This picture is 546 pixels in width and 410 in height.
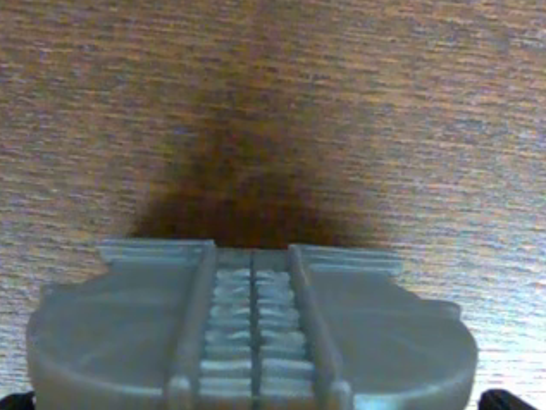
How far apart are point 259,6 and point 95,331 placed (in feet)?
0.22

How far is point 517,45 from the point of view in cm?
10.9

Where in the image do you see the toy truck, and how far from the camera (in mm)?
[252, 328], 73 mm

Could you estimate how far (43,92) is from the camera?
108 mm

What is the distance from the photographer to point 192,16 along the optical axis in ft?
0.35

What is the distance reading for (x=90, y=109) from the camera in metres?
0.11

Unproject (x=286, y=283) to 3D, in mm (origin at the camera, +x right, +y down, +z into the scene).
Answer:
(2, 12, 88)

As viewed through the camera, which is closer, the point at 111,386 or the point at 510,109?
the point at 111,386

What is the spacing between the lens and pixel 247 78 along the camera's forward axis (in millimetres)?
109

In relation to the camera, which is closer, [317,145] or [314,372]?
[314,372]

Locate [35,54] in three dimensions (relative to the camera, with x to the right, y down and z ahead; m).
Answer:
(-0.045, -0.029, 0.106)

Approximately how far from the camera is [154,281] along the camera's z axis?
8.3cm

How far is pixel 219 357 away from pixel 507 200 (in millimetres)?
75

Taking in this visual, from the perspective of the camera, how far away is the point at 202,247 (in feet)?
0.30

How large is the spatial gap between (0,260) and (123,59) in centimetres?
4.9

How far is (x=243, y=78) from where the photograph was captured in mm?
109

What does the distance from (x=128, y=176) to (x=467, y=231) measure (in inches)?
2.76
